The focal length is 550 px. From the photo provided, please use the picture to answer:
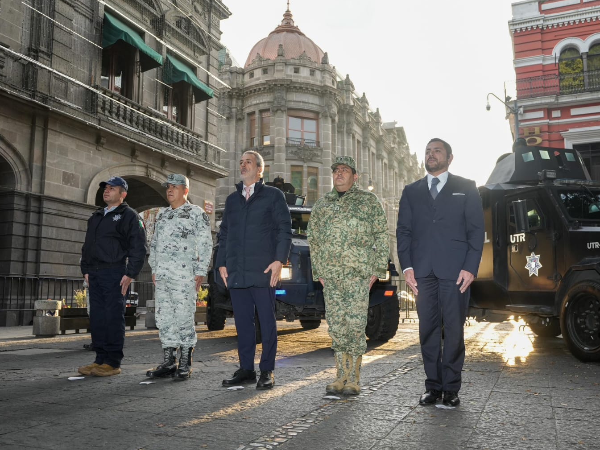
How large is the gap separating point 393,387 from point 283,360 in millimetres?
2219

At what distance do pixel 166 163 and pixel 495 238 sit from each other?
13360mm

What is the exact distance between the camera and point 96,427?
3.44 m

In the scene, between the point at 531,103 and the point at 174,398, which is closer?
the point at 174,398

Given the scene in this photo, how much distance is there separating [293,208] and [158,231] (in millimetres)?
4378

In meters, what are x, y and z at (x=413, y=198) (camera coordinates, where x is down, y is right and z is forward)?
(-0.22, 0.97, 4.67)

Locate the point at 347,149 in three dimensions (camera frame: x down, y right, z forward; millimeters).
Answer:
(-5376, 3387, 38915)

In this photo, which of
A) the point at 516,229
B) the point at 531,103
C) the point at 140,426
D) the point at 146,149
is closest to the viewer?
the point at 140,426

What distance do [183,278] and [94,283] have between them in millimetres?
1013

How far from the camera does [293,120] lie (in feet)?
117

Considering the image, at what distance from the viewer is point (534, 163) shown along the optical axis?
8462 mm

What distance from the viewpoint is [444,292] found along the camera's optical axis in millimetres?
4381

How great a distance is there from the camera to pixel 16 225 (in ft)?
45.4

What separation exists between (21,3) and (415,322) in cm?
1399

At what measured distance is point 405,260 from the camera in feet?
14.9

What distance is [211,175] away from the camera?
21.2 metres

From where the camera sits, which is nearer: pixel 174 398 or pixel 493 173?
pixel 174 398

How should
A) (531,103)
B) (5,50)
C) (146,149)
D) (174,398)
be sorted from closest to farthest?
(174,398) < (5,50) < (146,149) < (531,103)

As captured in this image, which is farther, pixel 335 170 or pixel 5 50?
pixel 5 50

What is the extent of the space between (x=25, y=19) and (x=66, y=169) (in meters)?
4.00

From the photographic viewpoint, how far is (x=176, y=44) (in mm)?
20337

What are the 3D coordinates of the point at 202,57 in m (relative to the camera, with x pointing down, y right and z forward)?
(-6.69, -3.88, 22.08)

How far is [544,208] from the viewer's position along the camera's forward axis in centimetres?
727
